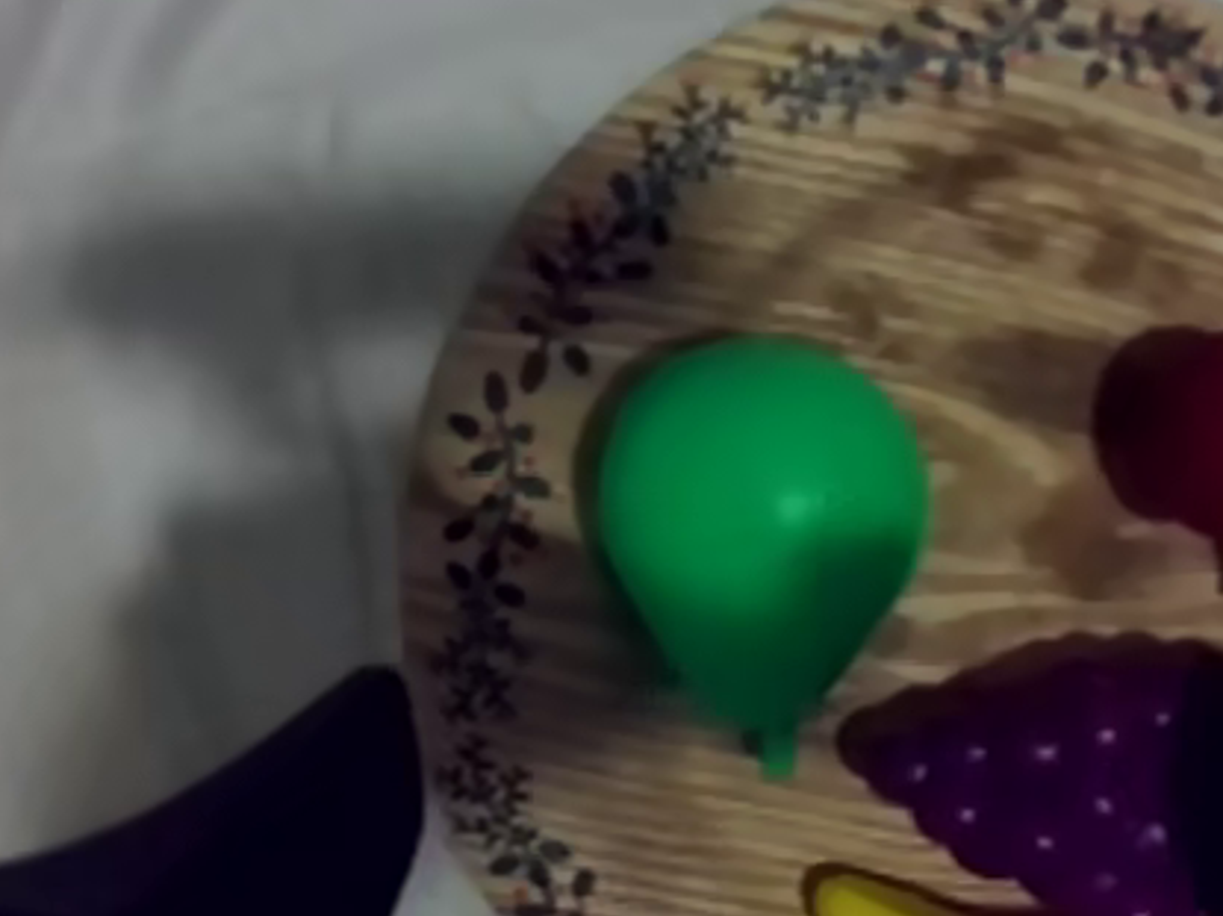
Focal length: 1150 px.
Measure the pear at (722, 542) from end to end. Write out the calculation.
Real span ≈ 7.2 cm
Edges: (654, 654), (837, 358)
Span in pixels = √((837 - 654)² + (654 - 358)²) = 348 px
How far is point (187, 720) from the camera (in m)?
0.26
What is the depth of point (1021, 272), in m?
0.28
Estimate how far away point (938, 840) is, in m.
0.26
